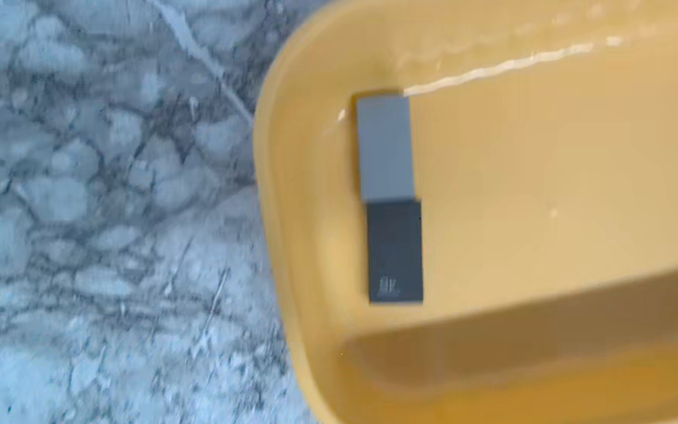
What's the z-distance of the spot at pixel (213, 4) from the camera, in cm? 25.9
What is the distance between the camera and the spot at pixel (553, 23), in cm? 23.4
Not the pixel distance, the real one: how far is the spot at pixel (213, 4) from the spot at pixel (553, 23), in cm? 15.6
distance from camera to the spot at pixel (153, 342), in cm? 24.4
